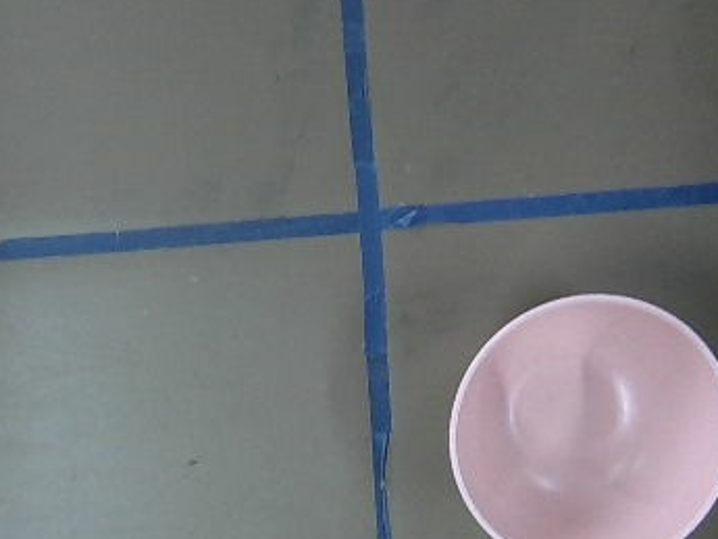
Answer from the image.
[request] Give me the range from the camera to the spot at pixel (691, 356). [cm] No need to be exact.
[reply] 41 cm.
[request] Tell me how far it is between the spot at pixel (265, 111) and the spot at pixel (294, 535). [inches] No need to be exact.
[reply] 8 in.
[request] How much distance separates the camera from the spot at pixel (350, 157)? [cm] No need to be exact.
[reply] 45 cm.
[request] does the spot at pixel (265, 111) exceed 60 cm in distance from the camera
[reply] Nope.
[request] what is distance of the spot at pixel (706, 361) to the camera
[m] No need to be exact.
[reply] 0.40 m.
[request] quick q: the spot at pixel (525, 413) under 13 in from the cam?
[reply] Nope.
